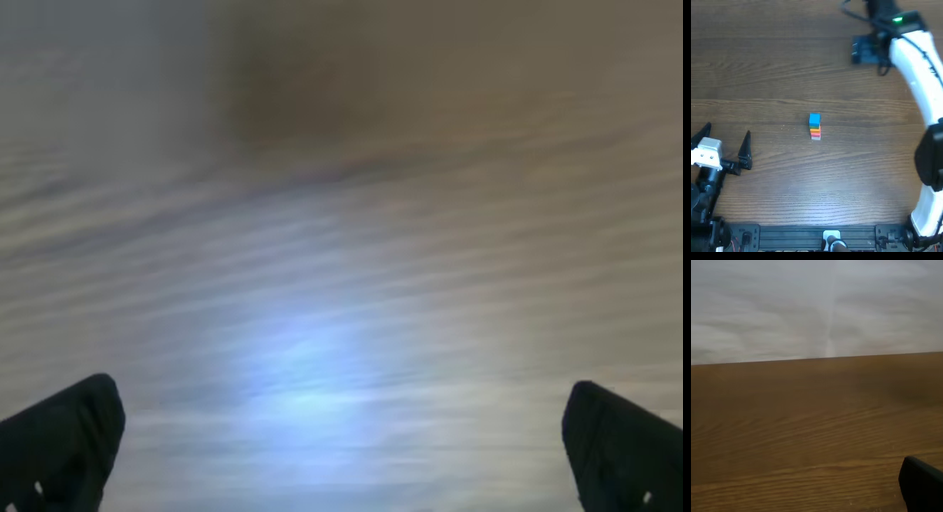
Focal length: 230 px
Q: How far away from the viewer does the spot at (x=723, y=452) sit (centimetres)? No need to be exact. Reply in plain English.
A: The depth of the spot at (x=723, y=452) is 33cm.
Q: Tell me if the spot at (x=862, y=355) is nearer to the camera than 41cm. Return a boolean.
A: false
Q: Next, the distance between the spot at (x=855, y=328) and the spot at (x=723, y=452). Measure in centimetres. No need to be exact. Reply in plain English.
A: As the crow flies, the spot at (x=855, y=328) to the spot at (x=723, y=452) is 50cm.
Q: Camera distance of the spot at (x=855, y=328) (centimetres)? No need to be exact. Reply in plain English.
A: The spot at (x=855, y=328) appears at a camera distance of 68cm.
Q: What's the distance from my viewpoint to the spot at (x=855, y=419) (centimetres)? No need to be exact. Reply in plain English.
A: Looking through the camera, the spot at (x=855, y=419) is about 44cm away.
